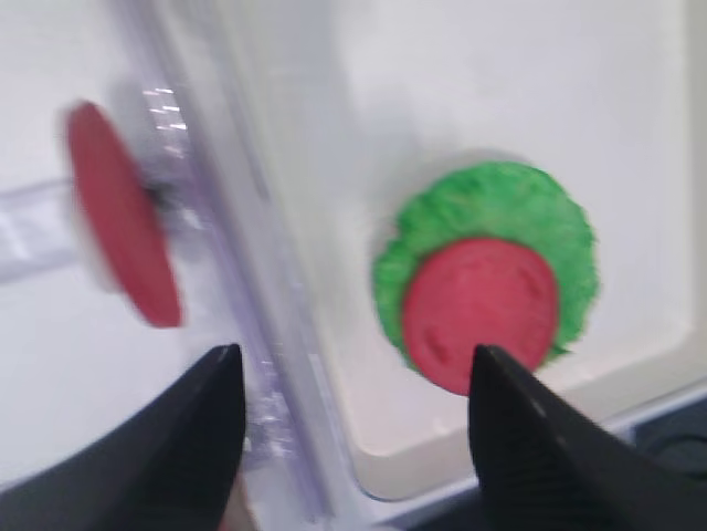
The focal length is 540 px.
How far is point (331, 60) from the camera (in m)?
0.239
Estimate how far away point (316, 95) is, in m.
0.242
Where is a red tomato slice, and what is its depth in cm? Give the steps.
Position in the image: (484, 290)
Endpoints: (404, 339), (556, 282)
Apparent size = sqrt((556 - 404)^2 + (339 - 282)^2) = 162 px
Real size: about 8.4 cm
Depth = focal length * real size / apparent size = 540 * 8.4 / 162 = 28.0 cm
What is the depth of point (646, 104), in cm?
29.3
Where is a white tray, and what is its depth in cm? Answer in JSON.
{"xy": [377, 94], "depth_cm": 24.9}
